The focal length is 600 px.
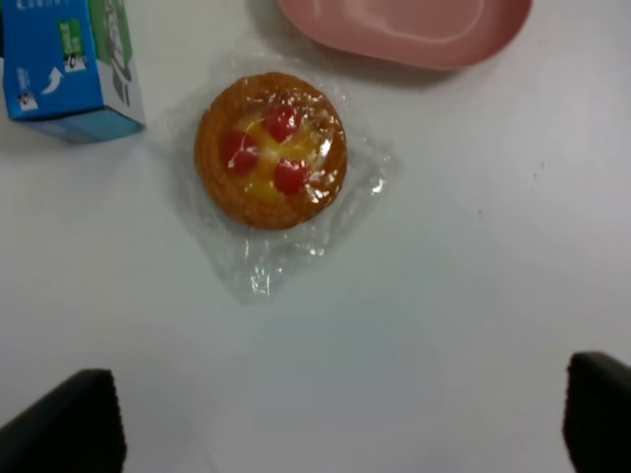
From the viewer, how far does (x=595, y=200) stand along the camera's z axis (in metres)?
0.321

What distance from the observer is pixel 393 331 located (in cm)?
31.4

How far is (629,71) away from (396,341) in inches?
7.49

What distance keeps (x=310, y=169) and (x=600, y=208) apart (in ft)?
0.518

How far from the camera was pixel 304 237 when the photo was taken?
0.314 m

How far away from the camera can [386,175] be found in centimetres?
31.8

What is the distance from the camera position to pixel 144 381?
30.7cm

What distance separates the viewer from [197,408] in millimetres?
308

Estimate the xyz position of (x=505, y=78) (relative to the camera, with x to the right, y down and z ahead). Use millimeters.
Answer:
(102, -82, 322)

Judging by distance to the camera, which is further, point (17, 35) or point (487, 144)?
point (487, 144)

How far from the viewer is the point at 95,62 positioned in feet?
0.845

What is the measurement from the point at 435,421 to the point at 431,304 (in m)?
0.060

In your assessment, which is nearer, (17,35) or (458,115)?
(17,35)

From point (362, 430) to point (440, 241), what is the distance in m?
0.106

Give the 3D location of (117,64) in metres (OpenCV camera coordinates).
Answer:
(-0.093, -0.079, 0.285)

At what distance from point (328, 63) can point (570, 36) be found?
0.130 metres

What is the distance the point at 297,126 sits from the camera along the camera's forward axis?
292 mm

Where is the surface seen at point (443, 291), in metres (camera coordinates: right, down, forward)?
(0.068, 0.031, 0.316)

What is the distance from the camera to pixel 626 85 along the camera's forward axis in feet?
1.060

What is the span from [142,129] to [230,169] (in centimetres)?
5.8
